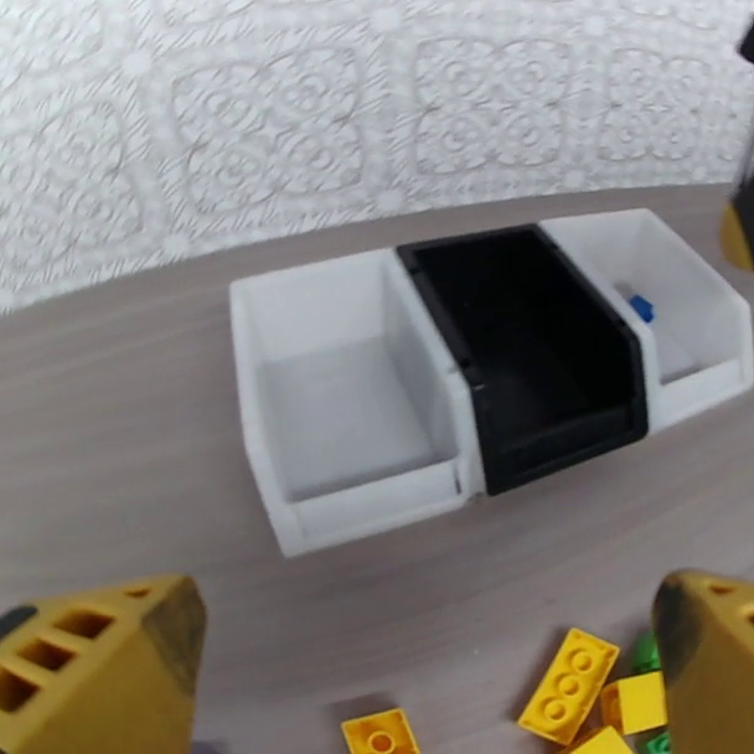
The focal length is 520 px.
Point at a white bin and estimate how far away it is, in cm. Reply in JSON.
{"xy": [355, 398], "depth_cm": 37.5}
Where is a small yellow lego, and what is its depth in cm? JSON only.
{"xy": [561, 702], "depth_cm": 21.7}
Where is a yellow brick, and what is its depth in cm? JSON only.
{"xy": [634, 702], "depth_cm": 19.7}
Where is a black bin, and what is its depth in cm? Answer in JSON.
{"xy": [547, 357], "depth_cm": 39.9}
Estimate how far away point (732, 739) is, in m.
0.053
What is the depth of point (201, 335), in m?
0.423
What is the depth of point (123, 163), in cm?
43.1
